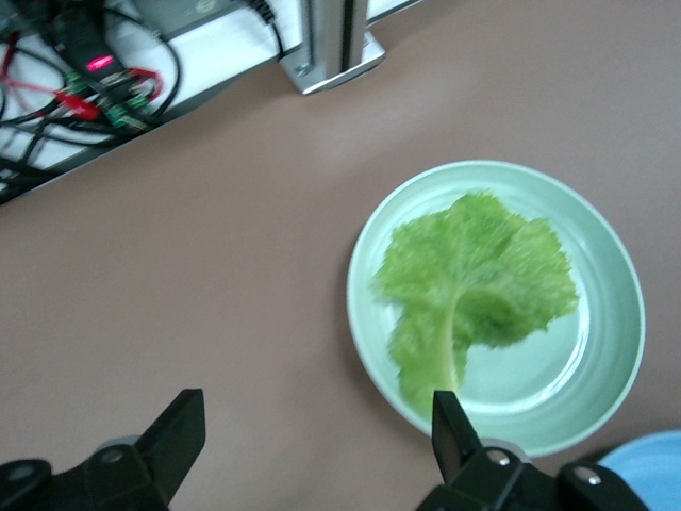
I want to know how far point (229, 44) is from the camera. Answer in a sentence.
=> The camera is separated from point (229, 44) by 36.1 centimetres.
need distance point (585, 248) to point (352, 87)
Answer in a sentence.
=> Between point (585, 248) and point (352, 87), the distance is 22.0 centimetres.
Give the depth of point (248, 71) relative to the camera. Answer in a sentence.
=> The camera is separated from point (248, 71) by 34.2 centimetres.
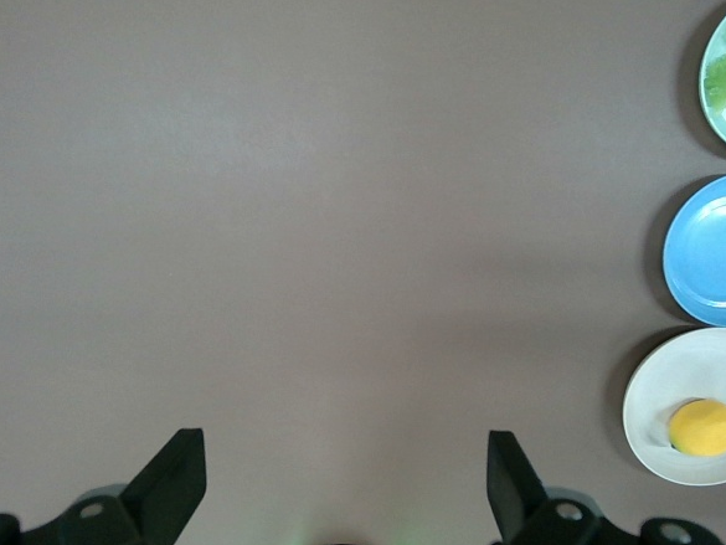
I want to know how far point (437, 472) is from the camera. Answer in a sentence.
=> The camera is separated from point (437, 472) by 68.5 centimetres.
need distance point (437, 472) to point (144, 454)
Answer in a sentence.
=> Between point (437, 472) and point (144, 454), the distance is 42.5 centimetres.
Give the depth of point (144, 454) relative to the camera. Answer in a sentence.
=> The camera is separated from point (144, 454) by 70.1 centimetres.
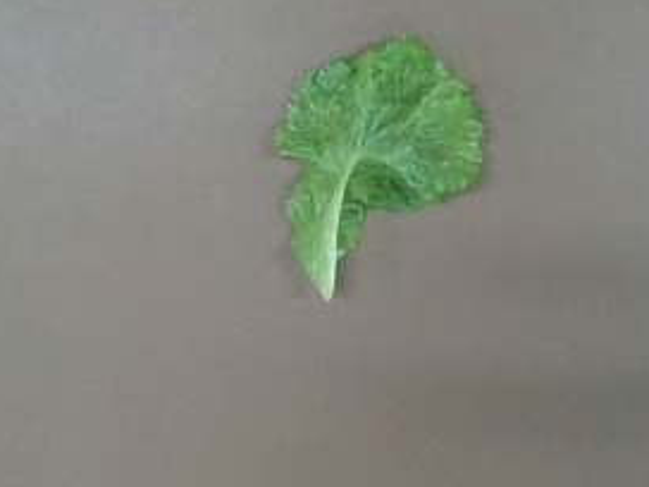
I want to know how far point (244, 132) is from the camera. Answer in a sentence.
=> The camera is separated from point (244, 132) by 61.6 centimetres.
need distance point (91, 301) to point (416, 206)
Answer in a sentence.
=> Between point (91, 301) and point (416, 206), the distance is 23.0 centimetres.
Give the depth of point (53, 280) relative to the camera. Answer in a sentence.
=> The camera is separated from point (53, 280) by 62.9 centimetres.
